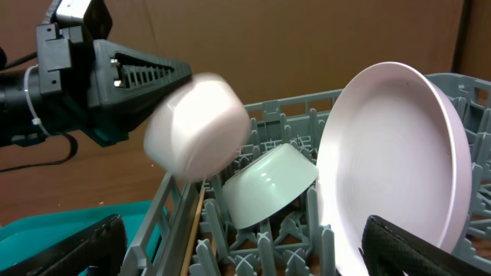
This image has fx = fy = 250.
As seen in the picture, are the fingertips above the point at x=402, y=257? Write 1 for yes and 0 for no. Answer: 1.
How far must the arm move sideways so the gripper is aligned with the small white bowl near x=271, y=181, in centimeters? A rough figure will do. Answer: 3cm to the right.
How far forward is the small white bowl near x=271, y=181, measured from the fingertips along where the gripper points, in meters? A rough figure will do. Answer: 0.13m.
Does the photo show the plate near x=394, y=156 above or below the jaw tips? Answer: Above.
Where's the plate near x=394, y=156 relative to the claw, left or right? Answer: Right.
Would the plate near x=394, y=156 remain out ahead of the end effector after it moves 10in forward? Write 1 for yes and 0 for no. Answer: 0
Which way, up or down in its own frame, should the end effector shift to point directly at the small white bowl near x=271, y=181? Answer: Down.
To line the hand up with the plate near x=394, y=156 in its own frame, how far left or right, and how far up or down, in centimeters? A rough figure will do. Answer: 13cm to the right / 3cm down.
